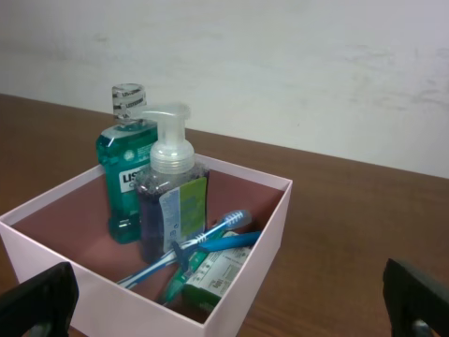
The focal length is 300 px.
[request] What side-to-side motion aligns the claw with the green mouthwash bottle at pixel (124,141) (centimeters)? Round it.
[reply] left by 10
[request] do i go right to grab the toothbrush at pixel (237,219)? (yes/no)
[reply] yes
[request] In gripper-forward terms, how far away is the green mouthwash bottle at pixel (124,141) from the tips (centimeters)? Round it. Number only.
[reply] 21
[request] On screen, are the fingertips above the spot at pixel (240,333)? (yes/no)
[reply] yes
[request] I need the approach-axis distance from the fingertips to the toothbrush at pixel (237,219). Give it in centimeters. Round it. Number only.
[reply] 22
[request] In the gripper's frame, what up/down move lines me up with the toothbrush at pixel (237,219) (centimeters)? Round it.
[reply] down by 12
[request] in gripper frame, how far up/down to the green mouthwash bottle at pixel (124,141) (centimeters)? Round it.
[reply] down by 3
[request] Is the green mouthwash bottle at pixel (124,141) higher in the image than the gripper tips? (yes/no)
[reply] yes
